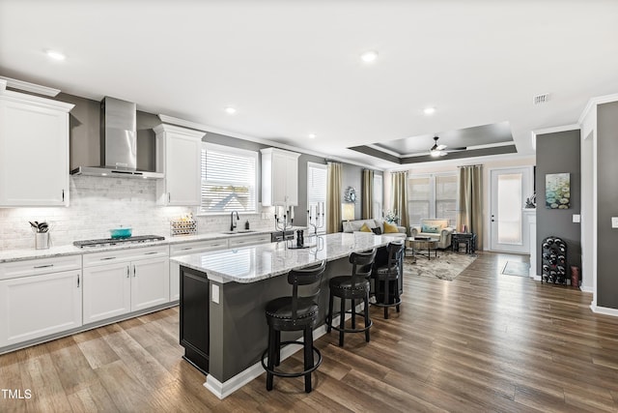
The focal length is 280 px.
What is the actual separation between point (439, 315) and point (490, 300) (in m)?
1.17

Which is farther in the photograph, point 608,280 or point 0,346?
point 608,280

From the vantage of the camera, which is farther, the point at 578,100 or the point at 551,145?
the point at 551,145

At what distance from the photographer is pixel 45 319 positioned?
9.70 feet

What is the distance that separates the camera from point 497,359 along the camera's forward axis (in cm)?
264

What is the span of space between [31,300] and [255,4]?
3490 mm

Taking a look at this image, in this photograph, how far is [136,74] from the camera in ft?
9.93

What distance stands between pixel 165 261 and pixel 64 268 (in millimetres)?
1074

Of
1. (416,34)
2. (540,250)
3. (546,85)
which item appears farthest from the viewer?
(540,250)

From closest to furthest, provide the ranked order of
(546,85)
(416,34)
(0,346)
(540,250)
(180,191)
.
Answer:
(416,34) → (0,346) → (546,85) → (180,191) → (540,250)

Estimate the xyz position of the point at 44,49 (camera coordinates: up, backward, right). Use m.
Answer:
(1.38, -2.52, -2.34)

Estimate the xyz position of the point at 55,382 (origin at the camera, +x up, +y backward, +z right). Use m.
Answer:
(-1.44, -2.32, -2.07)

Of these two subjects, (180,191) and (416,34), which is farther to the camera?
(180,191)

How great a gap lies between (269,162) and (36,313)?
3.98m

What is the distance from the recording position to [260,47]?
2502mm

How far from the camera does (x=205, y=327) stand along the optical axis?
2398 millimetres

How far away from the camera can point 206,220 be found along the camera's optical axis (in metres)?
4.95

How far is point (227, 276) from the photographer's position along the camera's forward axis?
6.70ft

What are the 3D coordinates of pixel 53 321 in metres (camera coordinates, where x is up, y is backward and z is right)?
(-1.21, -3.00, -2.70)

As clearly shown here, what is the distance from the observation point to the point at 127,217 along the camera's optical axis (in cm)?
405

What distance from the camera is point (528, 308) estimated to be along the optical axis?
3.95 m

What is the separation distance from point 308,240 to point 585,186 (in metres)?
4.65

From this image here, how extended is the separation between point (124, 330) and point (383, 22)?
4065 mm
